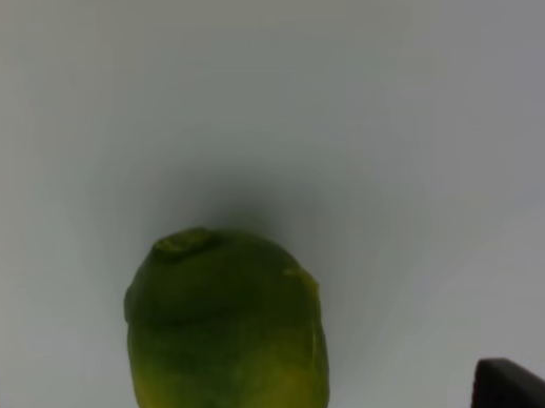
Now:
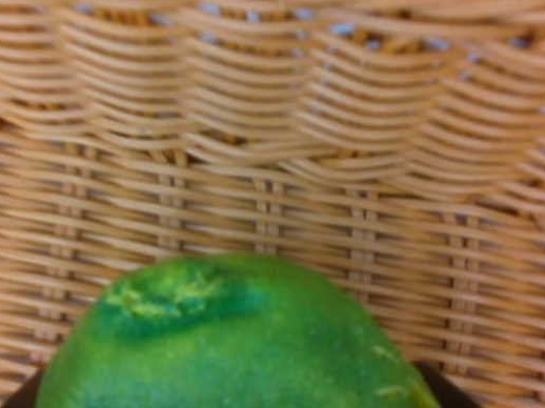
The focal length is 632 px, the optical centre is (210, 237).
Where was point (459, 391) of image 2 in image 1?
on the gripper
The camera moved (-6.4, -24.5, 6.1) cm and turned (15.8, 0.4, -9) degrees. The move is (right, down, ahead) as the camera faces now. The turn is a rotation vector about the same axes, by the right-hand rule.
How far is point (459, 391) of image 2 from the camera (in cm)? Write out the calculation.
In image 1: it moves with the camera, so can't triangulate
Estimated depth: about 11.1 cm
